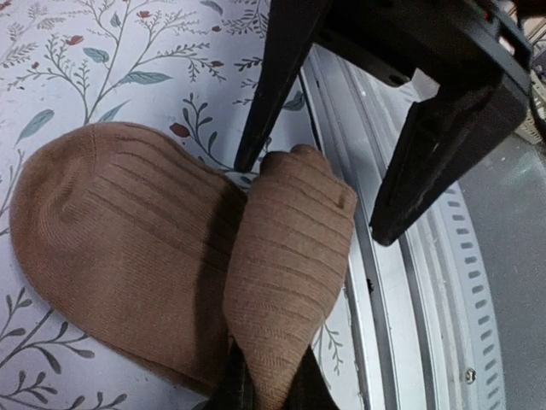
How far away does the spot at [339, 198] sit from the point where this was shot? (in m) About 0.099 metres
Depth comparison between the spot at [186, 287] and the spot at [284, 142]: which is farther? The spot at [284, 142]
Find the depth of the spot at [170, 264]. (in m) About 0.101 metres
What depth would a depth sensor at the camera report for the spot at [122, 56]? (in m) About 0.147 metres
